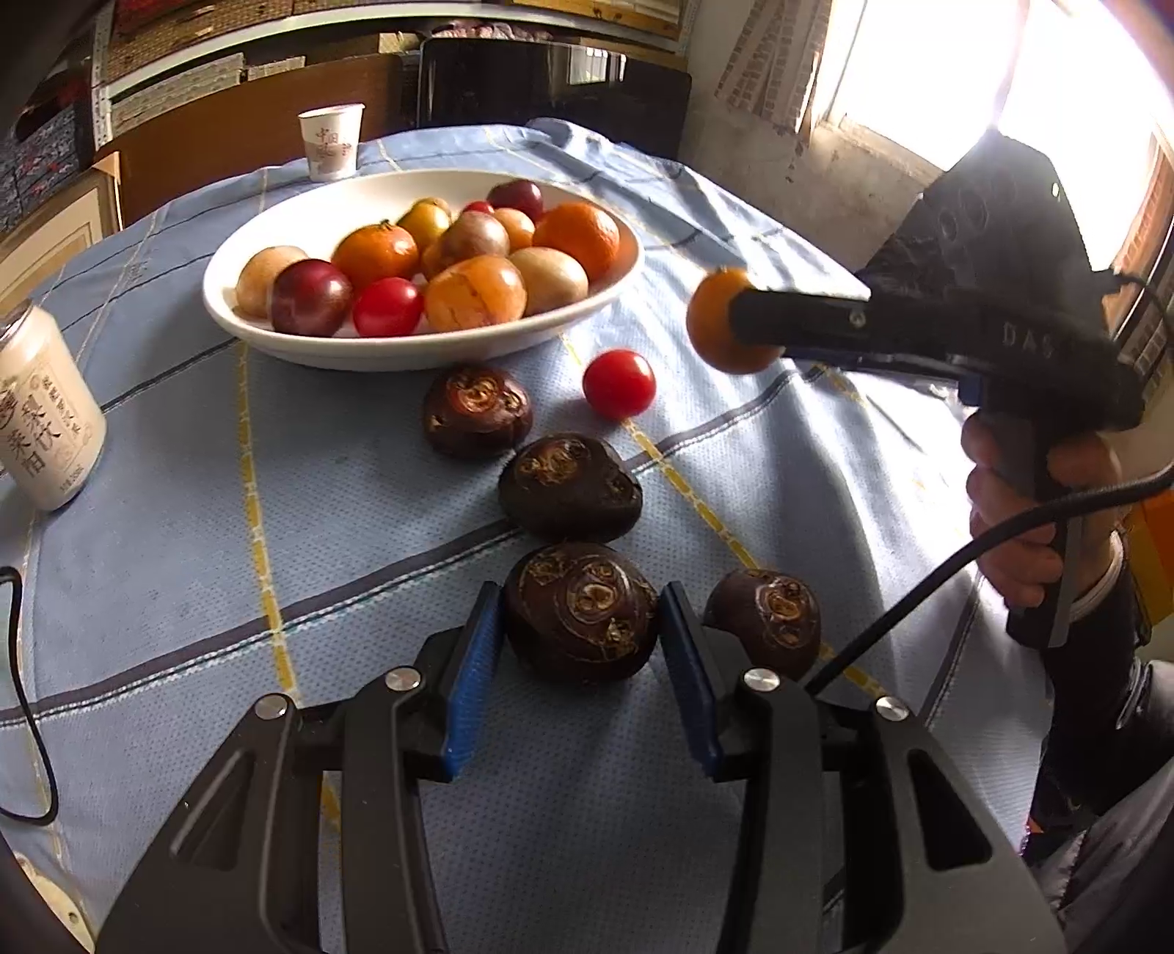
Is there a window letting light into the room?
Yes, at the upper right.
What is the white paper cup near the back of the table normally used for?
Holding drinks.
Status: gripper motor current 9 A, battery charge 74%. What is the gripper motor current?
9 A
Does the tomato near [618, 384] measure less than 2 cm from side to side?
No
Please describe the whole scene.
A table covered with a blue checked cloth holds a white oval dish of assorted round fruit, with several dark brown bulb-like items and a small red tomato in front of it. A gripper in the foreground has its jaws around one of the dark items, while a person at the right holds another black gripper with an orange-coloured round item at its tip. A can and a paper cup also stand on the table, and bright light comes through a window.
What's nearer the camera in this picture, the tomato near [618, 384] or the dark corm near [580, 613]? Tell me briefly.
The dark corm is nearer.
